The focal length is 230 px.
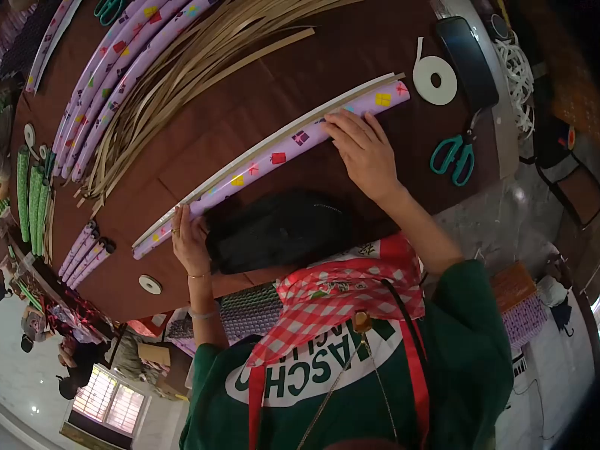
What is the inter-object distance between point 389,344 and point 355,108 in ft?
0.989

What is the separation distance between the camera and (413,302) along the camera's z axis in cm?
23.4

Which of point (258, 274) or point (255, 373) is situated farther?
point (258, 274)

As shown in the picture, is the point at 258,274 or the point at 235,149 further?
the point at 258,274

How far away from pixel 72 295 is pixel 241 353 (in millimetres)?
1261

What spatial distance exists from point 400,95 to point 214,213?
1.257 ft

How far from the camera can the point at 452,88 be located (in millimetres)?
263

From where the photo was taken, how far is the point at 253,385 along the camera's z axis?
0.208 meters

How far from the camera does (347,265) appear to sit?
41.6 cm

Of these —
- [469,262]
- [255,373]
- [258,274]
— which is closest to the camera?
[255,373]

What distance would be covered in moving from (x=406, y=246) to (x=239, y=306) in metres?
0.959

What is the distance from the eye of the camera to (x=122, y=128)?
1.004ft

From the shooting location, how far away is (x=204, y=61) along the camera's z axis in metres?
0.261

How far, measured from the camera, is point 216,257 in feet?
1.417

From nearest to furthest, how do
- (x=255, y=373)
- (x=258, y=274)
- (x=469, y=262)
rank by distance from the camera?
(x=255, y=373), (x=469, y=262), (x=258, y=274)

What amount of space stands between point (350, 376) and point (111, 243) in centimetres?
70.1

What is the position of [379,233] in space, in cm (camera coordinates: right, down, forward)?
(16.0, 1.7, 44.3)

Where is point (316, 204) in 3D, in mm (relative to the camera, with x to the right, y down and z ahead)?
(28, -34, 383)

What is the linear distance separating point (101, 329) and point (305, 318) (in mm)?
2317

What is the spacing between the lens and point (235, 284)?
0.559 m

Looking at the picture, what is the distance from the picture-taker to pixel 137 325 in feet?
5.056

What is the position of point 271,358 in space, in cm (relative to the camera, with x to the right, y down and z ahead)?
(-3.0, 15.9, 23.8)

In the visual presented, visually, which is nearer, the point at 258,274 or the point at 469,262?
the point at 469,262
